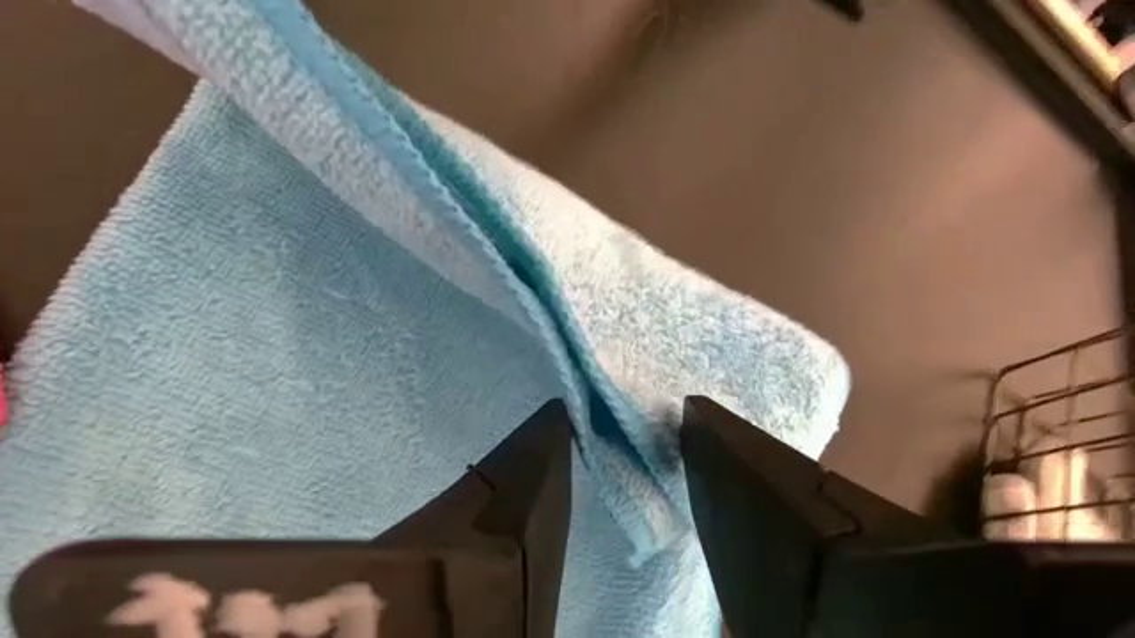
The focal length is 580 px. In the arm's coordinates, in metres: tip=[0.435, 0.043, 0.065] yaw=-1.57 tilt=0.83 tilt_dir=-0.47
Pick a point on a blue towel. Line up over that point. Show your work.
Blue towel: pixel (344, 289)
Spot straight below the gripper: (598, 428)
Gap right in the picture ≈ -0.048 m
Gap up in the picture ≈ 0.043 m
Picture right, in the arm's axes = (cos(yaw), sin(yaw)) = (cos(-1.57), sin(-1.57)) = (0.001, -1.000)
Picture up, in the arm's axes = (-sin(yaw), cos(yaw)) = (1.000, 0.001)
Move = gap right × picture right + gap up × picture up = -0.048 × (0.001, -1.000) + 0.043 × (1.000, 0.001) = (0.043, 0.048) m
Target = tip + move = (0.435, 0.043) + (0.043, 0.048) = (0.478, 0.091) m
Distance to move = √(0.043² + 0.048²) = 0.064 m
Already lined up (within 0.02 m)? 0.064 ≥ 0.02, so no
